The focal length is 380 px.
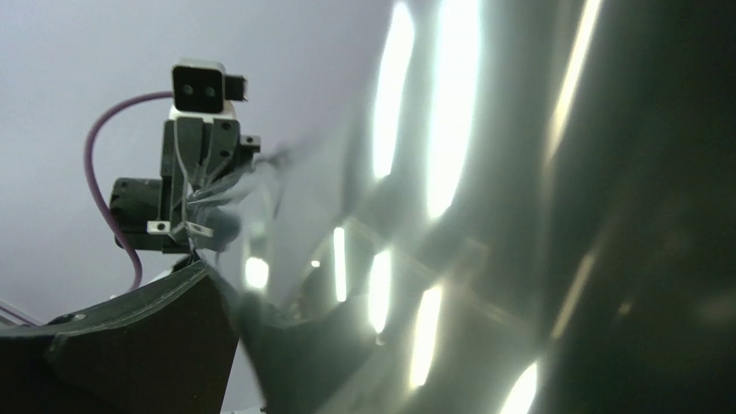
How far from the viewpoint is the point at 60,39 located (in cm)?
54.4

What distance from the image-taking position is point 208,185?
0.894 feet

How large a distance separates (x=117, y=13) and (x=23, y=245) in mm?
416

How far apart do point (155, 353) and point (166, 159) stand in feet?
0.878

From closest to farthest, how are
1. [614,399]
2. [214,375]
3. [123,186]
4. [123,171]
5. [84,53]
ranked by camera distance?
[614,399], [214,375], [123,186], [84,53], [123,171]

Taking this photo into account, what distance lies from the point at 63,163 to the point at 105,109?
0.373 ft

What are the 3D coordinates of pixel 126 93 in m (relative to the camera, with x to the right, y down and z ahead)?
(-0.384, -0.181, 0.589)

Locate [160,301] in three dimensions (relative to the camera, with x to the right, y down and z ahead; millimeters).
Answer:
(-48, 22, 87)

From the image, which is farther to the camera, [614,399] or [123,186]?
[123,186]

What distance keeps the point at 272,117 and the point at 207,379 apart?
60.5 cm

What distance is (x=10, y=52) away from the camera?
535 mm

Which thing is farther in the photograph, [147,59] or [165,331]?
[147,59]

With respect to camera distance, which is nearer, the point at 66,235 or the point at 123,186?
the point at 123,186

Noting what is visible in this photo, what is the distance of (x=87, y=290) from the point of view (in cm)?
66.9

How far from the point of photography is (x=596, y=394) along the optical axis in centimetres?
6.6

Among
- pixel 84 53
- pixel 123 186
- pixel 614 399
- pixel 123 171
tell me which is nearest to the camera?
pixel 614 399

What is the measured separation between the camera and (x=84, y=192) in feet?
2.027

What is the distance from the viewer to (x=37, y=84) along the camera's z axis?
0.555 metres

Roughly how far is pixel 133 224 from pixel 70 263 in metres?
0.422

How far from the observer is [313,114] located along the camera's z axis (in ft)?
2.217

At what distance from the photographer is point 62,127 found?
0.580m

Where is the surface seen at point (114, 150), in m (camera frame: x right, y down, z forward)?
(-0.416, -0.093, 0.608)

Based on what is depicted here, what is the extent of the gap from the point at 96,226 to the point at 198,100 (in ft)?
1.517
